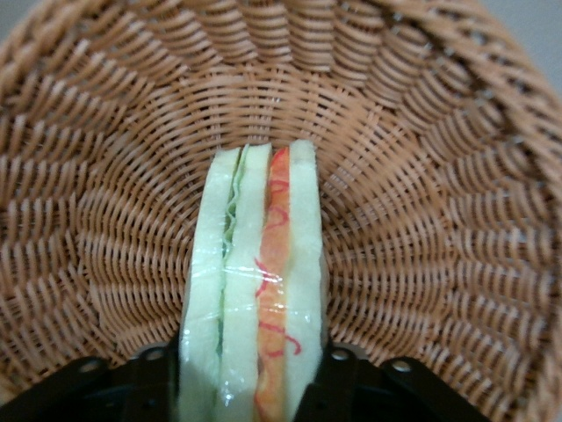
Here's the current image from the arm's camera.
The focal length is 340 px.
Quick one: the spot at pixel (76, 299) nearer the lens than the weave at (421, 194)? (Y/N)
N

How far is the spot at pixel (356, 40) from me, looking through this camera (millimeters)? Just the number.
141

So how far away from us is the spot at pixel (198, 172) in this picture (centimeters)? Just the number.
18.5

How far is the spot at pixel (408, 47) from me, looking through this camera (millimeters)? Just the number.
132

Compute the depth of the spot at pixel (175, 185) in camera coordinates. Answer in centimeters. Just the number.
18.8

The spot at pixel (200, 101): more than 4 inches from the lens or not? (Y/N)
Y

